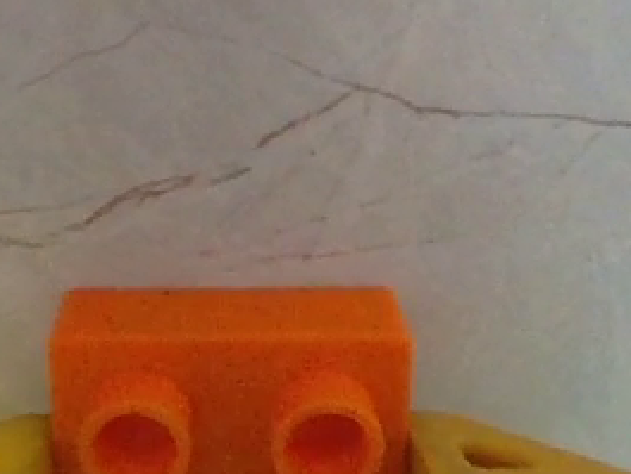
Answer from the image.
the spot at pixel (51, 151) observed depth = 8 centimeters
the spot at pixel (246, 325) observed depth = 8 centimeters
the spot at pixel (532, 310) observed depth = 9 centimeters
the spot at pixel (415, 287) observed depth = 9 centimeters
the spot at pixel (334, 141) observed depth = 9 centimeters
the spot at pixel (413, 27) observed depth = 8 centimeters
